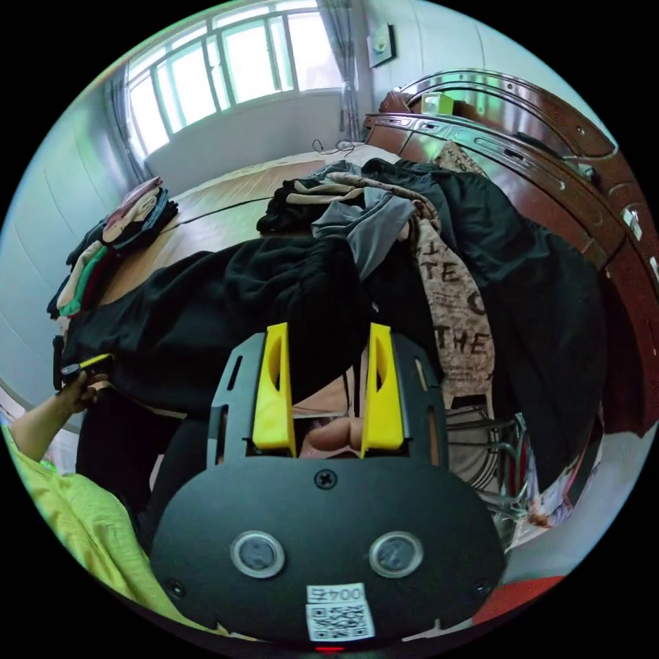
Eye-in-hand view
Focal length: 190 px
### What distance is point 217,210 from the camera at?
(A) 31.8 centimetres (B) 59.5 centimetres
(B) 59.5 centimetres

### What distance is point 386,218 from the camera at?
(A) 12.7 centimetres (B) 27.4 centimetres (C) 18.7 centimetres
(B) 27.4 centimetres

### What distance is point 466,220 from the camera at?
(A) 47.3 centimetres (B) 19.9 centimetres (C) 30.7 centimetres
(C) 30.7 centimetres

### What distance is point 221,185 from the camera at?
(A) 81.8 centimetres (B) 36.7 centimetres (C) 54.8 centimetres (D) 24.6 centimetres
(A) 81.8 centimetres

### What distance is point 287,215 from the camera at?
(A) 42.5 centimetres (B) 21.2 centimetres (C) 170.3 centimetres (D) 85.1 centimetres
(A) 42.5 centimetres

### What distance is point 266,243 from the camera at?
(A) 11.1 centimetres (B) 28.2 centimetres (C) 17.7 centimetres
(B) 28.2 centimetres

